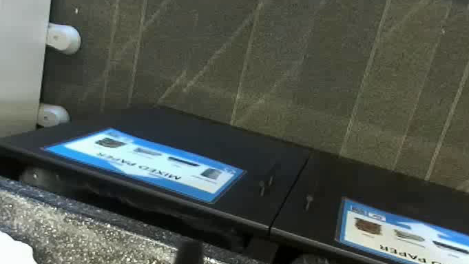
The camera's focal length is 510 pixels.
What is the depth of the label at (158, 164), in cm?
91.1
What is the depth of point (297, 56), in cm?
130.5
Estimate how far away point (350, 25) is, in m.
1.256
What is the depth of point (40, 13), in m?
1.352
